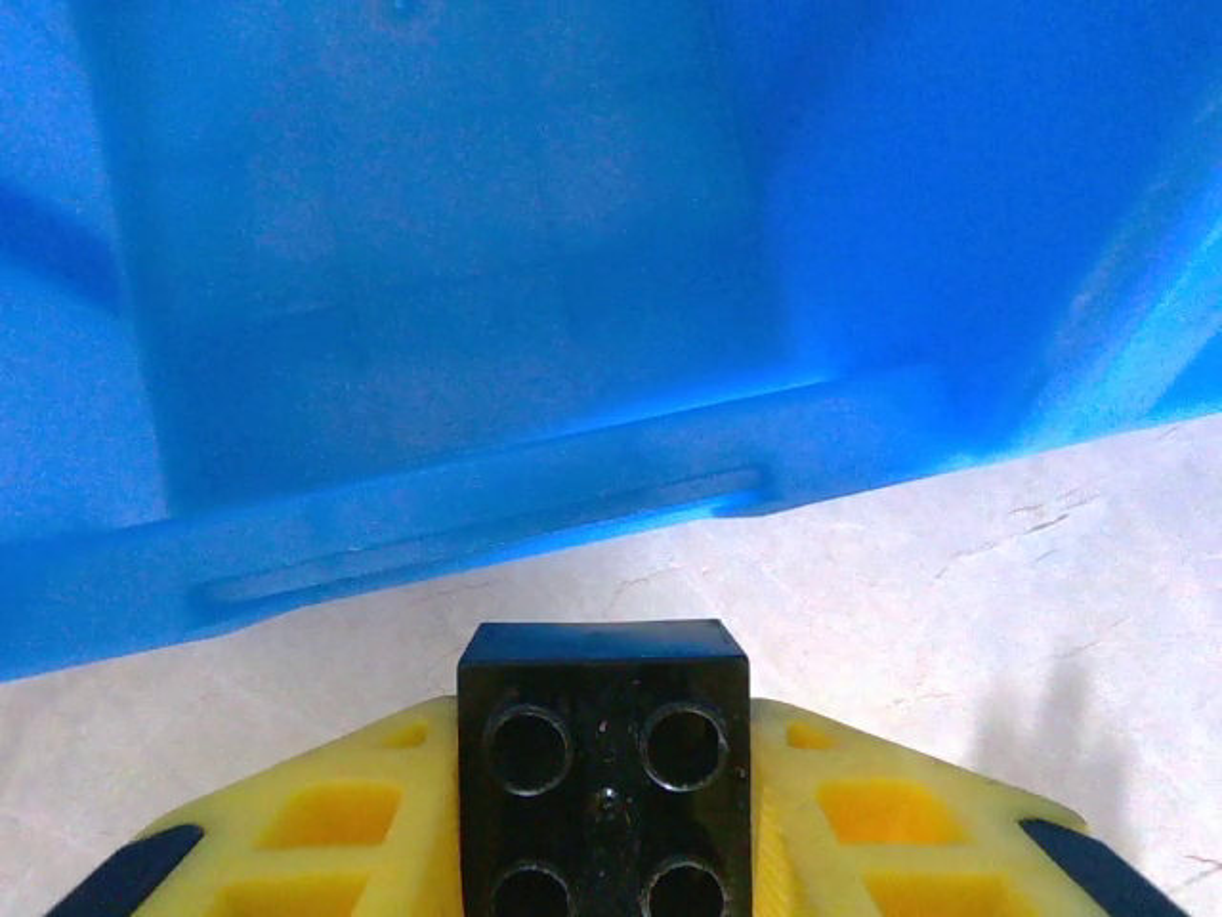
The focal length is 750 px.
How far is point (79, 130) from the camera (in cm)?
14.1
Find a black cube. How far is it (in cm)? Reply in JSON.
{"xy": [604, 734], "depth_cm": 7.5}
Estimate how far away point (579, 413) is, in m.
0.148
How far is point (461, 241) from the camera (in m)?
0.149
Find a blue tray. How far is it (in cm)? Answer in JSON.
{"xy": [506, 277], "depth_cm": 14.9}
